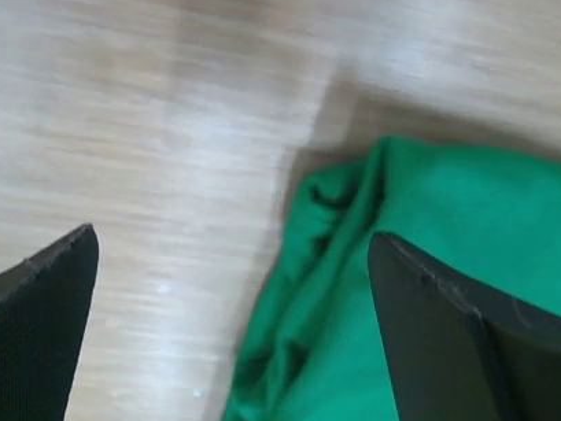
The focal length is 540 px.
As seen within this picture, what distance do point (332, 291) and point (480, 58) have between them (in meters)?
0.096

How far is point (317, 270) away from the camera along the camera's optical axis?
202mm

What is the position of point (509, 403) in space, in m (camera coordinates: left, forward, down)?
(-0.031, 0.076, 0.026)

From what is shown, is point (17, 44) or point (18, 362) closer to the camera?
point (18, 362)

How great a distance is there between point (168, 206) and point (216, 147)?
3.1 cm

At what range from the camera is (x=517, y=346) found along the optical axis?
2.87 inches

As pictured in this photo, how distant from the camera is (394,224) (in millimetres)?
183

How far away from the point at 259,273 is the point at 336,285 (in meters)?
0.040

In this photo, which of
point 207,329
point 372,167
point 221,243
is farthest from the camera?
point 207,329

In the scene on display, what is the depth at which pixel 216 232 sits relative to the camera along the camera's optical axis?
0.694 ft

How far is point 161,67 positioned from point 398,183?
86mm

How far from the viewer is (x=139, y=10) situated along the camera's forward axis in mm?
158

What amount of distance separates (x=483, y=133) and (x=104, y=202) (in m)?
0.141

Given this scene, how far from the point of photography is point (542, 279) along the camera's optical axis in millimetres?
212

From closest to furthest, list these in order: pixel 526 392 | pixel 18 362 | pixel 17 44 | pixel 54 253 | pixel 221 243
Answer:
pixel 526 392 → pixel 18 362 → pixel 54 253 → pixel 17 44 → pixel 221 243

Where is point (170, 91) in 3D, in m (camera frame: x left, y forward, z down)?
(0.036, 0.174, -0.039)

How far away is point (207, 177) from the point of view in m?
0.196

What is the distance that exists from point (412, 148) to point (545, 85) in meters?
0.054

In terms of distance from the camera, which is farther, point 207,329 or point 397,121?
point 207,329

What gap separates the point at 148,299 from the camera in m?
0.229

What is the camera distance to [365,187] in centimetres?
18.6

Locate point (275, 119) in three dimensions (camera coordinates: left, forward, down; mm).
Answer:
(2, 185, -31)
